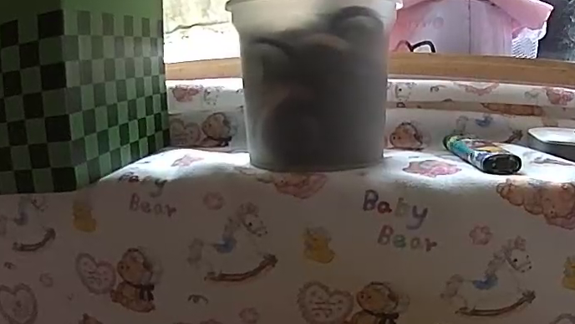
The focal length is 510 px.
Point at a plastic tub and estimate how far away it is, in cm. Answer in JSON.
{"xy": [312, 30], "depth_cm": 23.6}
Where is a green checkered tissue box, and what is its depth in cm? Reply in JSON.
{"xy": [20, 75], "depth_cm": 21.2}
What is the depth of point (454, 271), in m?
0.24
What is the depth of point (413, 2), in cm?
39.5
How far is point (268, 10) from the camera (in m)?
0.23
